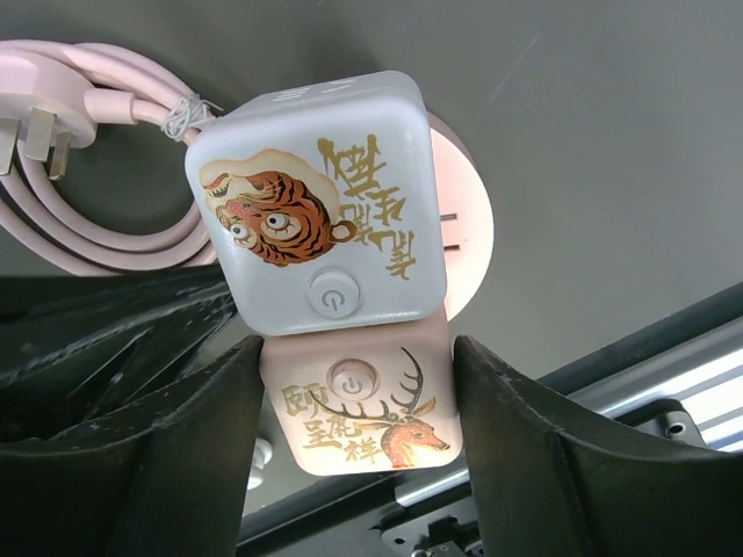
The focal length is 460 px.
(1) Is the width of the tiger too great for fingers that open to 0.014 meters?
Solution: Yes
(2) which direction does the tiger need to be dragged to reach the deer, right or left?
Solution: Right
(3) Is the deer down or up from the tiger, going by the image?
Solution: Down
